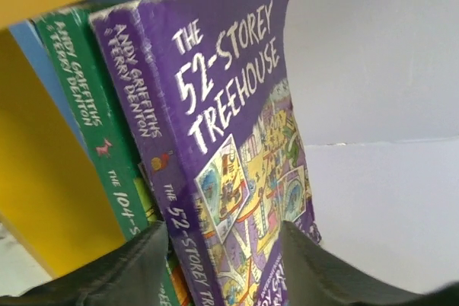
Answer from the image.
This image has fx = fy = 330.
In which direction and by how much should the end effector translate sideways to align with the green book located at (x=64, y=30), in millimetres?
left by 56 mm
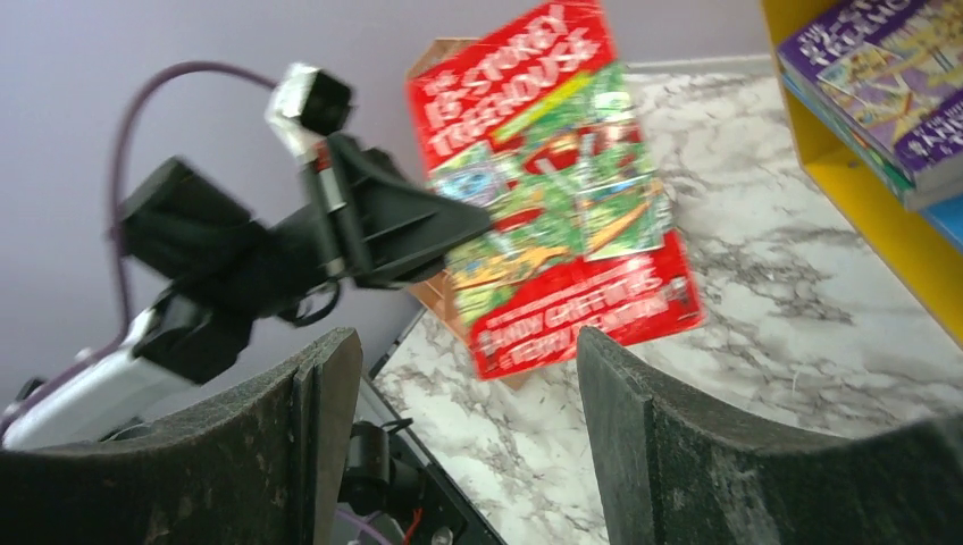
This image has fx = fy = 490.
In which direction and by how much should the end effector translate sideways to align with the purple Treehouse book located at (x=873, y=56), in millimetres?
right by 299 mm
